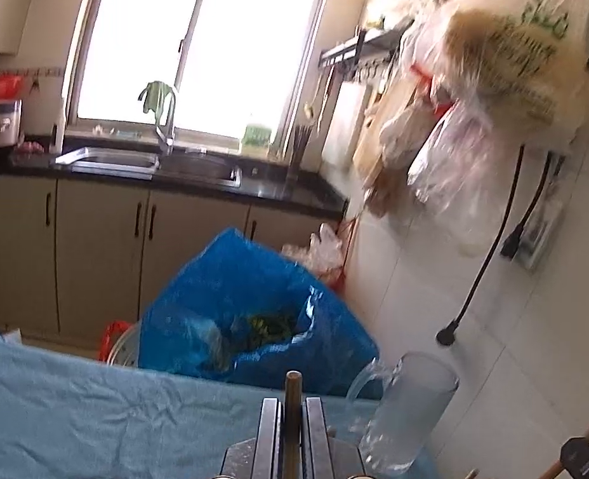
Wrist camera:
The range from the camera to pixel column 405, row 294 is 89 centimetres.
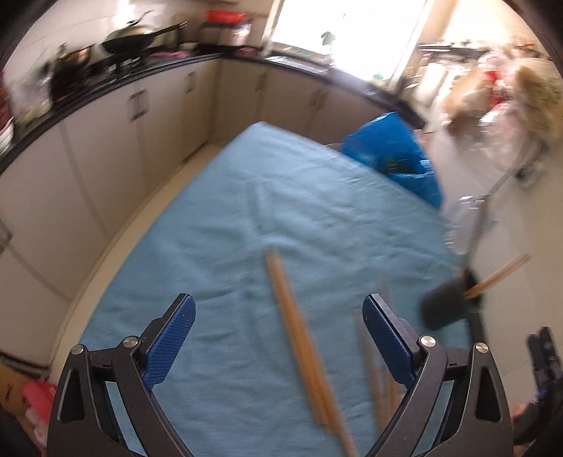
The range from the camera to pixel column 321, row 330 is 24 centimetres.
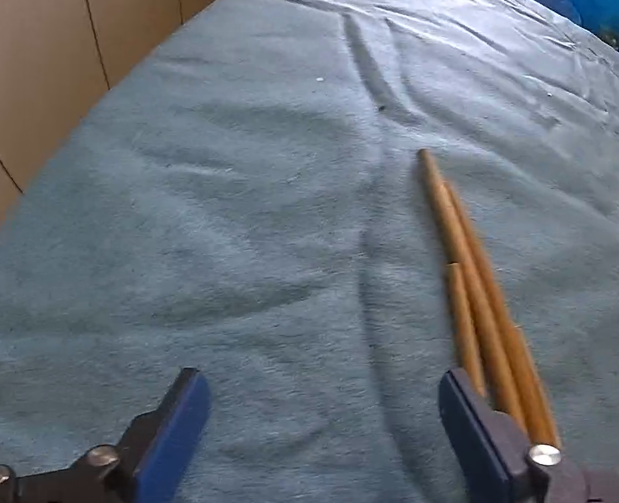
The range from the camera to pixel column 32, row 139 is 75 centimetres.
